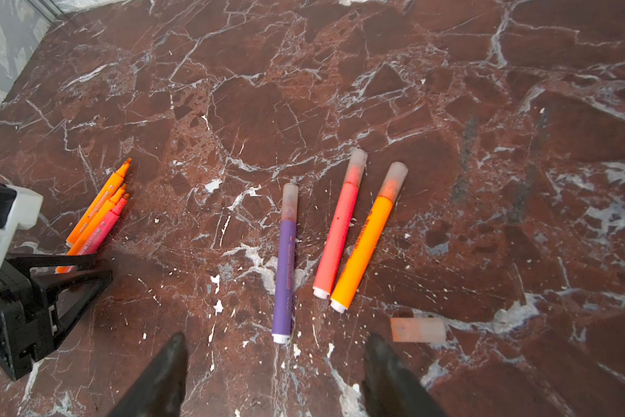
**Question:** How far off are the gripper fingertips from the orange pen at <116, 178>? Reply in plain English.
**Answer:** roughly 35 cm

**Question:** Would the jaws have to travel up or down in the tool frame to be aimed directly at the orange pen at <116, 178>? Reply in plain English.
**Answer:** For pointing at the orange pen at <116, 178>, the required vertical shift in the gripper's own frame is down.

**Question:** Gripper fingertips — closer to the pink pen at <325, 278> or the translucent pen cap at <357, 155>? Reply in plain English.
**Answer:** That would be the pink pen.

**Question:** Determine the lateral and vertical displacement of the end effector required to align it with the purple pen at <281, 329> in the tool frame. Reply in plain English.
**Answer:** It's 1 cm right and 13 cm down in the gripper's frame.

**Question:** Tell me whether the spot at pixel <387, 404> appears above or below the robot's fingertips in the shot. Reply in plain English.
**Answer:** In the shot, the spot at pixel <387, 404> is below the robot's fingertips.

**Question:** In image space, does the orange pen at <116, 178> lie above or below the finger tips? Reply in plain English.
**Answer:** The orange pen at <116, 178> appears above the finger tips in the photo.

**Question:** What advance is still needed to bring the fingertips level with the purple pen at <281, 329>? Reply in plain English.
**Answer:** Close to 10 cm.

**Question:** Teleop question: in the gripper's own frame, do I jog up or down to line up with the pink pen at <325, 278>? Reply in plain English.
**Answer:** For pointing at the pink pen at <325, 278>, the required vertical shift in the tool frame is down.

